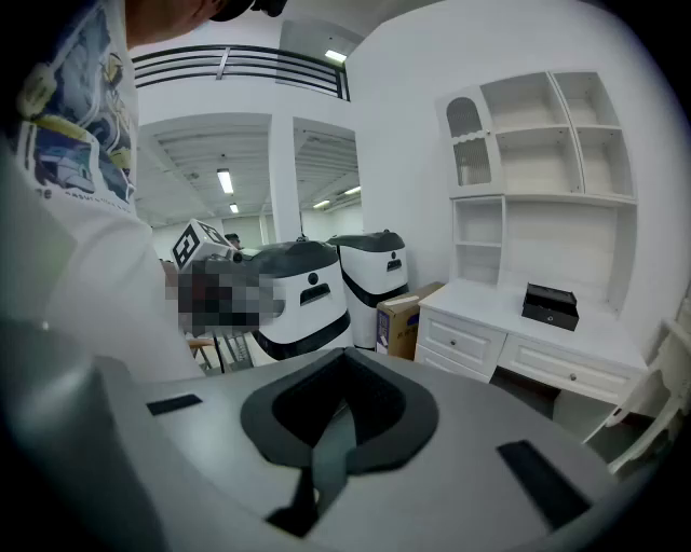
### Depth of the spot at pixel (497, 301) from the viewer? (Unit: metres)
0.596 meters.

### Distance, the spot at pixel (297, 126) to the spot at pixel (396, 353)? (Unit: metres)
2.314 meters.

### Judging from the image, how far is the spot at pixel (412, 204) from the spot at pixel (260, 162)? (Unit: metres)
2.612 meters.

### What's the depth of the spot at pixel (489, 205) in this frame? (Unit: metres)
0.769 meters.

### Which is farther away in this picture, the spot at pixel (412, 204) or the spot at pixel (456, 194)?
The spot at pixel (412, 204).

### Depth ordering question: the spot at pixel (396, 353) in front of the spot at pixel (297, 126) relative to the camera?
Yep.

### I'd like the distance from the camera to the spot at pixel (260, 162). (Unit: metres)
2.288 meters.

